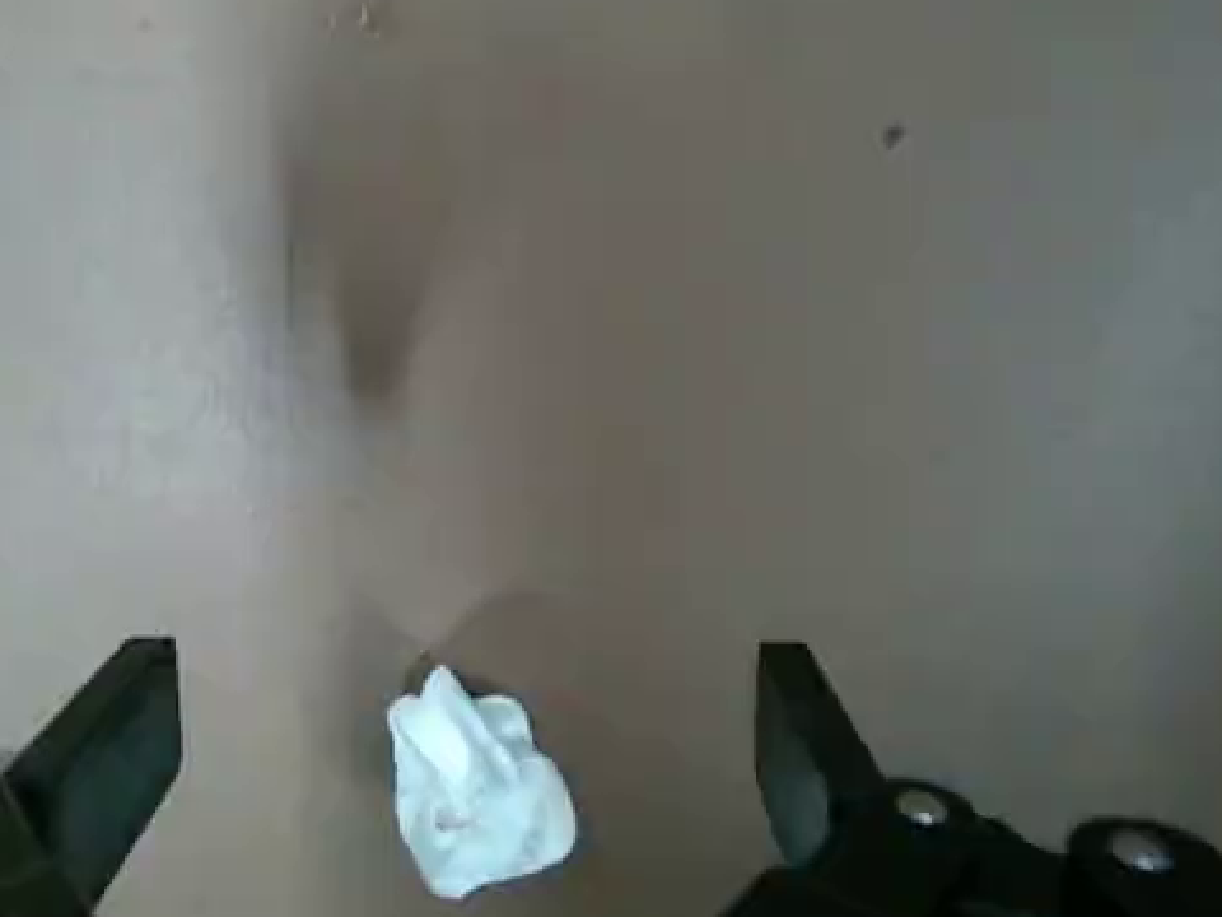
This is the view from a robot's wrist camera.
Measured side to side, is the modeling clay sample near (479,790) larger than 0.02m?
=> Yes.
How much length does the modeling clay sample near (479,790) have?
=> 0.05m end to end.
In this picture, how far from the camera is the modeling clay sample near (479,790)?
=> Somewhere near 0.21m.
